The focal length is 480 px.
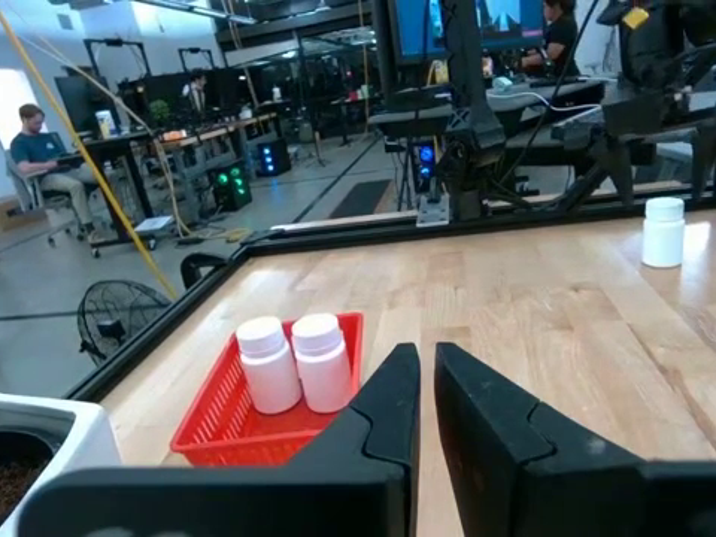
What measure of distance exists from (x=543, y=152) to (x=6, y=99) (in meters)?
5.56

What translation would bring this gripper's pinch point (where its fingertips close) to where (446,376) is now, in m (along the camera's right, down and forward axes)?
(0.002, 0.000, -0.020)

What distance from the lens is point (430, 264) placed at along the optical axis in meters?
0.64

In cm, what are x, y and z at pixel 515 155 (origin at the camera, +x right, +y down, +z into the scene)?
(34.6, -24.7, 104.9)

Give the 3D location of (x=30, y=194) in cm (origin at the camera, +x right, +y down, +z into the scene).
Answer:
(-289.2, -65.3, 435.8)

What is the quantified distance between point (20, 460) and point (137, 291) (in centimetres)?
151.8

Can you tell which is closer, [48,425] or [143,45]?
[48,425]

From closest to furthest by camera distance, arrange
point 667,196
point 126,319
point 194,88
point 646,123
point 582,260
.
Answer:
point 646,123 < point 582,260 < point 667,196 < point 126,319 < point 194,88

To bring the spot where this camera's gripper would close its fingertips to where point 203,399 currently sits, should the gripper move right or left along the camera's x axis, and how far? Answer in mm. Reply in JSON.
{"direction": "left", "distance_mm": 122}

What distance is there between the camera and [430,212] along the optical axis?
0.78m

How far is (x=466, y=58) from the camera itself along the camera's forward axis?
25.12 inches

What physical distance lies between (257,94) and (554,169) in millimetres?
4130

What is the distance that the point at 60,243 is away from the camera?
4.80m

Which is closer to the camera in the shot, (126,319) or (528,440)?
(528,440)

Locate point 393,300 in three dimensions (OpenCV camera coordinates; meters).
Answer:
(0.041, 0.037, 0.553)

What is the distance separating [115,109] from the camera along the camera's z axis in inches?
161.03

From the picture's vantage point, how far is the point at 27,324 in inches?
121.25

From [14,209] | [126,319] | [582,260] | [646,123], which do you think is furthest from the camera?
[14,209]

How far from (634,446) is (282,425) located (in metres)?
0.24

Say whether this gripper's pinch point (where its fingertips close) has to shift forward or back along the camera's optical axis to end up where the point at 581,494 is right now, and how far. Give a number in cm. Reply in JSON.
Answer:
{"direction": "back", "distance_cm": 6.6}

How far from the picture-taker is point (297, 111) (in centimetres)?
473.6

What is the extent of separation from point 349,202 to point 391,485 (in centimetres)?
351.3

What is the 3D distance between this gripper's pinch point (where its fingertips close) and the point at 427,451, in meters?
0.24

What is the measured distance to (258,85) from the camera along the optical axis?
15.244ft

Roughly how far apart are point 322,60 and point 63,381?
3.54 meters

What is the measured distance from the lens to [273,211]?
12.483 feet
